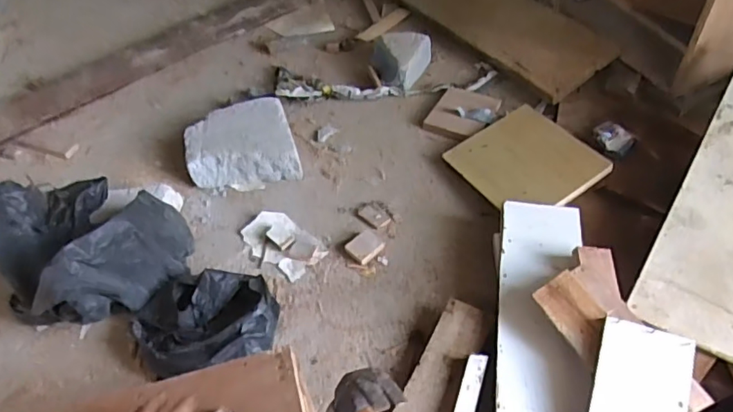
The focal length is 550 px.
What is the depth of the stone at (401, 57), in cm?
118.4
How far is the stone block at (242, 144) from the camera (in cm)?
106.0
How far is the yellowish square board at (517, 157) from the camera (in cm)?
97.8
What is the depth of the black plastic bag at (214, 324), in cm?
82.5
